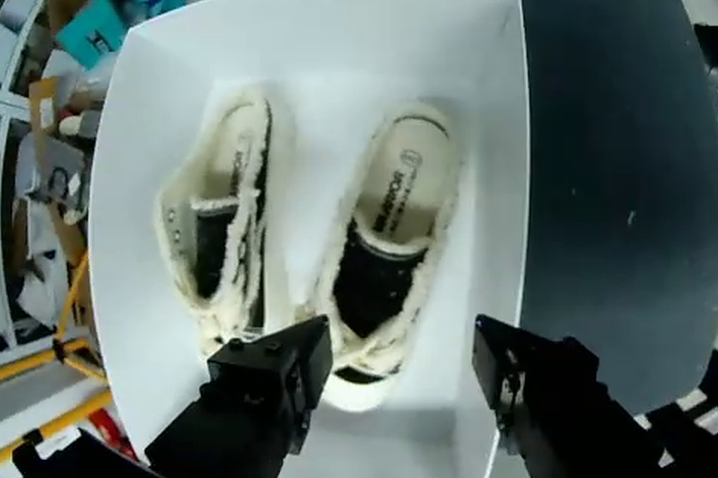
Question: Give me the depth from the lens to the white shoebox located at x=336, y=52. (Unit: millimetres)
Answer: 240 millimetres.

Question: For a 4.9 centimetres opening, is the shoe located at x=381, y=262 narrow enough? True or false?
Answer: False.

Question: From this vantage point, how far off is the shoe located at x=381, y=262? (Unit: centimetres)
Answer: 21.8 centimetres.

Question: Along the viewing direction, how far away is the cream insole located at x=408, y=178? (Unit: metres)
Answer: 0.246 metres.

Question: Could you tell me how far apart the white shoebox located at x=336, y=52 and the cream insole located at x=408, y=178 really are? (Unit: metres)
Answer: 0.121 metres.

